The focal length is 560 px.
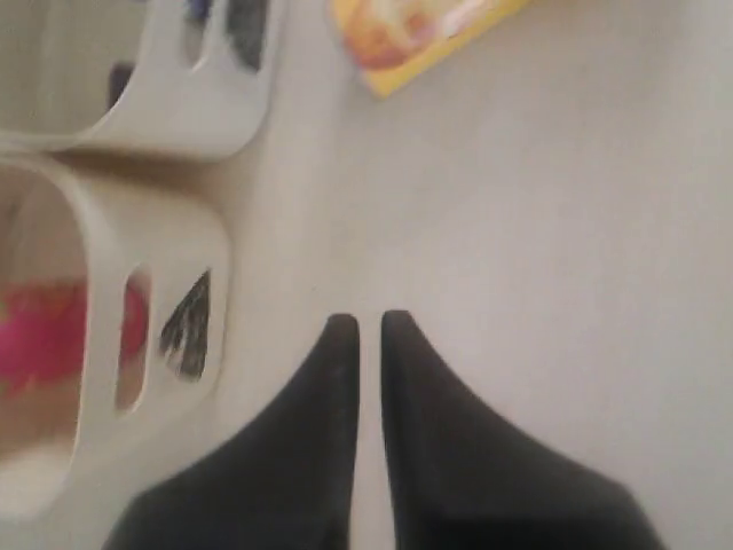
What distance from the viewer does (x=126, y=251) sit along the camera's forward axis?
0.327 metres

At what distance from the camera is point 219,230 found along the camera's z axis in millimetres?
434

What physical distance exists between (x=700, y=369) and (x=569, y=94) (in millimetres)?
177

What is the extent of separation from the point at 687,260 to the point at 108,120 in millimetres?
326

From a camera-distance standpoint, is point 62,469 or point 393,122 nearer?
point 62,469

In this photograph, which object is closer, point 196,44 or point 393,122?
point 196,44

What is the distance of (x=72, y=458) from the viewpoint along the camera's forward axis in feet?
0.970

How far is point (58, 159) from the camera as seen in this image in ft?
1.072

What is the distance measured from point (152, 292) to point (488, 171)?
225 millimetres

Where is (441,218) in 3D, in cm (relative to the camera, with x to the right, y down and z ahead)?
(5.1, -2.1, 37.6)

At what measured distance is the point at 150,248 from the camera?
0.351 metres

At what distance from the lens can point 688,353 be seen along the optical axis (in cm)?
32.5

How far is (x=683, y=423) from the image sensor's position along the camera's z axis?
32.5 centimetres

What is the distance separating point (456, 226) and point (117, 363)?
22.1cm

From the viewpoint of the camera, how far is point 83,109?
1.563 ft

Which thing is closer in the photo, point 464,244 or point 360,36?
point 360,36

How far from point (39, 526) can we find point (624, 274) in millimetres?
520

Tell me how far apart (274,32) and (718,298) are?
33.8cm

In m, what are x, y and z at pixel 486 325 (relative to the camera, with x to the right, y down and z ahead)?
(0.078, 0.049, 0.364)

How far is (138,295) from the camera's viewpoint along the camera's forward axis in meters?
0.339

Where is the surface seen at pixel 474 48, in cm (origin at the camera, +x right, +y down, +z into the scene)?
(7.2, -13.1, 37.0)
